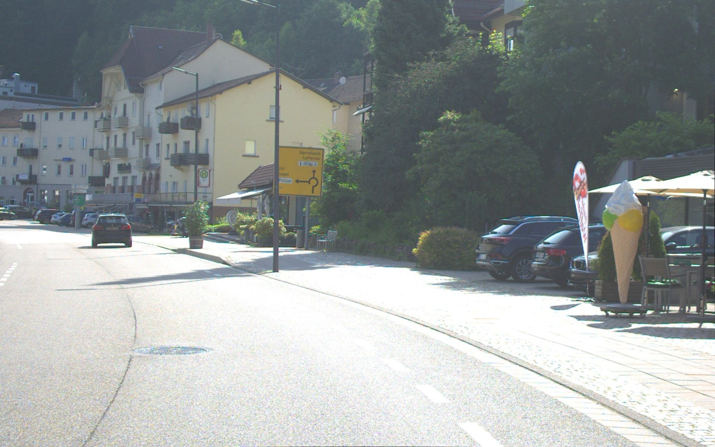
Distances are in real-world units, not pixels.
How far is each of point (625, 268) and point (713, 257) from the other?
1.79m

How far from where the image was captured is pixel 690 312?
69.2 feet

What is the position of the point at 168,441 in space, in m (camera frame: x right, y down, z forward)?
(-1.23, 1.46, 8.43)

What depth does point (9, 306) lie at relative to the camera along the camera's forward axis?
20.8 metres

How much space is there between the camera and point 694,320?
62.6 ft

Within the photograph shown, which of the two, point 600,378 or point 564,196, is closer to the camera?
point 600,378

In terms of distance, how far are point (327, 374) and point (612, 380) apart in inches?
102

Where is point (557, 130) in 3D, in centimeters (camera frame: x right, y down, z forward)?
(653, -285, 4115)

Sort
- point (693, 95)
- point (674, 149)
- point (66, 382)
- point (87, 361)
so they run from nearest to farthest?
point (66, 382) < point (87, 361) < point (674, 149) < point (693, 95)

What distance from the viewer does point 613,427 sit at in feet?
29.1

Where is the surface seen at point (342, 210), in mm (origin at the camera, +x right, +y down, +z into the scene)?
(-547, -365, 55544)

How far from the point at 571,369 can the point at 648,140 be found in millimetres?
23481

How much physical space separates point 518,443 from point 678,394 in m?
2.88

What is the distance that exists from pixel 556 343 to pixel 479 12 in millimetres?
53050

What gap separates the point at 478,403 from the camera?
389 inches

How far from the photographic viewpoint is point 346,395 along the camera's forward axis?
34.6 feet

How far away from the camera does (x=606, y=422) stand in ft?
29.9

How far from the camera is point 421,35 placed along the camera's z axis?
53086 millimetres

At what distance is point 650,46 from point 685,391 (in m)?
30.4

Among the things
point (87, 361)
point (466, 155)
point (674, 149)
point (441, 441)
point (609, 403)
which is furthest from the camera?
point (466, 155)

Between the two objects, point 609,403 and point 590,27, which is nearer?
point 609,403

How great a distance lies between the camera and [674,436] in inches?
339

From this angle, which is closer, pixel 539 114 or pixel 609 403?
pixel 609 403
